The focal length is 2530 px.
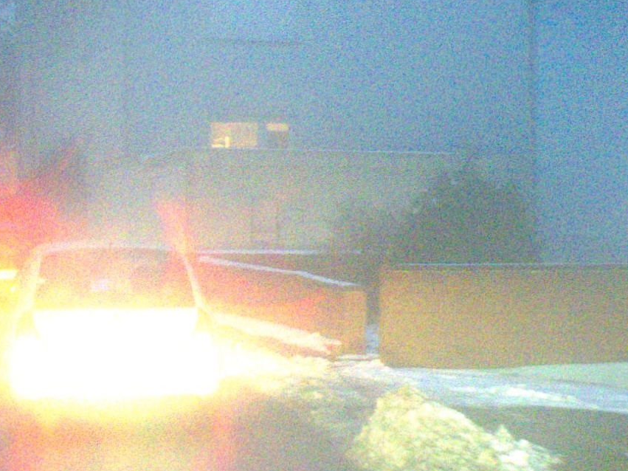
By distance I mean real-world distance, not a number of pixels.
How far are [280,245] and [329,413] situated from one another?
68.2 ft

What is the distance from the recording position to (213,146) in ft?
159

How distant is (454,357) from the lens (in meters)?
25.5

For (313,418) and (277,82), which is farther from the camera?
(277,82)

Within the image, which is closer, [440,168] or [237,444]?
[237,444]

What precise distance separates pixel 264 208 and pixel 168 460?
22.7m

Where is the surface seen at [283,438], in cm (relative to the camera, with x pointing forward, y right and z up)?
(1785, -21, -143)

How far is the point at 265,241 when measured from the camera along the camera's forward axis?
40327mm

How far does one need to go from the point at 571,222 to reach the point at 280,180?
15.6 feet

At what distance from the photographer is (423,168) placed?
135ft

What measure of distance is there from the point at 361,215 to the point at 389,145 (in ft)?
28.6

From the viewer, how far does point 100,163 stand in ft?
160

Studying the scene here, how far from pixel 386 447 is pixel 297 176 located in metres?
24.2

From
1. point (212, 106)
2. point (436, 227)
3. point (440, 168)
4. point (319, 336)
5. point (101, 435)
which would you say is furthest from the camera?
point (212, 106)

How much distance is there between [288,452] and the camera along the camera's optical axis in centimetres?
1757

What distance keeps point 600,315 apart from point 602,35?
14020 millimetres

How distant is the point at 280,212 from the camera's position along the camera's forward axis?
133ft

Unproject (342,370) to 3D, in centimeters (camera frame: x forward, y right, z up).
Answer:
(2519, 28, -134)

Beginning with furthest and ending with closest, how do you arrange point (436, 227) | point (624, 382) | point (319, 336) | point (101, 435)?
1. point (436, 227)
2. point (319, 336)
3. point (624, 382)
4. point (101, 435)

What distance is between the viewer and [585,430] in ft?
59.6

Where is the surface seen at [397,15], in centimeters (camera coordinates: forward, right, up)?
(4965, 163, 428)

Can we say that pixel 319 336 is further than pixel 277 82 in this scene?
No

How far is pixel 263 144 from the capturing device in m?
40.5
